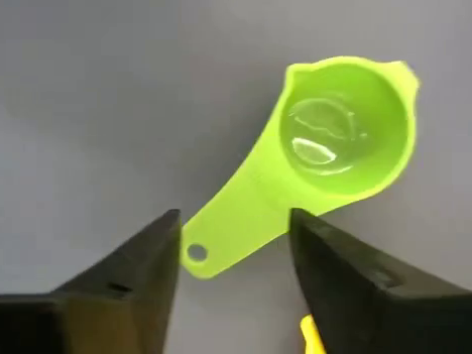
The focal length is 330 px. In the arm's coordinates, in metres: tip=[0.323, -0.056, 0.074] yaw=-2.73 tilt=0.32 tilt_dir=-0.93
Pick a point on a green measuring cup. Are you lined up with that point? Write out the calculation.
Green measuring cup: at (320, 170)
Going straight down, the gripper lands at: (239, 204)
Gap right in the picture ≈ 0.043 m
Gap up in the picture ≈ 0.016 m
Picture right, in the arm's axes = (cos(yaw), sin(yaw)) = (cos(-2.73), sin(-2.73)) = (-0.916, -0.400)
Picture up, in the arm's axes = (-sin(yaw), cos(yaw)) = (0.400, -0.916)
Move = gap right · picture right + gap up · picture up = 0.043 · (-0.916, -0.400) + 0.016 · (0.400, -0.916) = (-0.033, -0.032) m
Target = tip + move = (0.323, -0.056) + (-0.033, -0.032) = (0.290, -0.088) m
Length of the move = √((-0.033)² + (-0.032)²) = 0.046 m
Lined up (within 0.02 m)? 0.046 ≥ 0.02, so no
